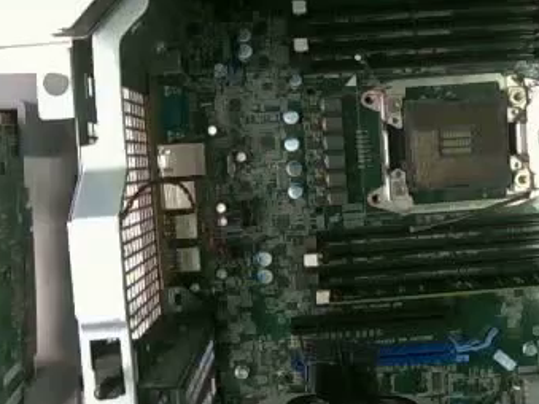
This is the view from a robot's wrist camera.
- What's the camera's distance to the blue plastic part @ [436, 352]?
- 35.3 cm
